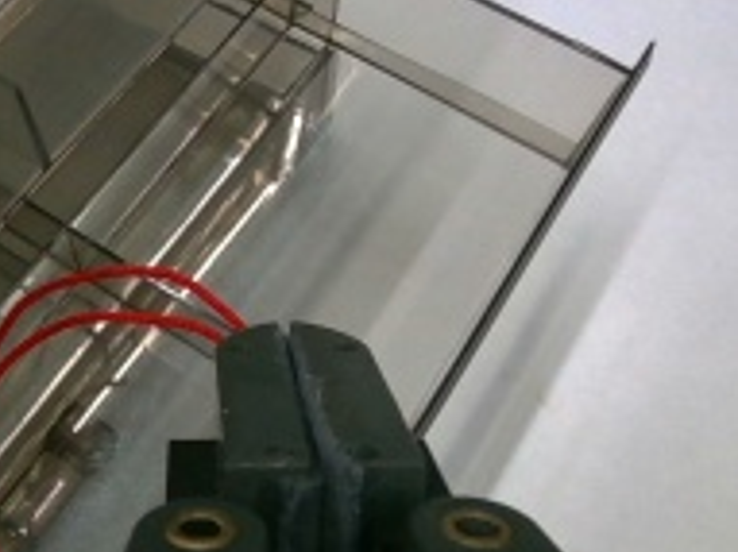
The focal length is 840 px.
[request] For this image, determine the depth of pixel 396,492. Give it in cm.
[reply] 7.9
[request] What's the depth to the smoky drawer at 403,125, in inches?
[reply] 8.7
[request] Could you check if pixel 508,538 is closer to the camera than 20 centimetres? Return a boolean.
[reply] True
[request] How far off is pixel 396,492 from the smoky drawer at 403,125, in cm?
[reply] 15.5
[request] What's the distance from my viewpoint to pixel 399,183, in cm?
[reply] 21.3
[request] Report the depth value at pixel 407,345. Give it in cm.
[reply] 19.3
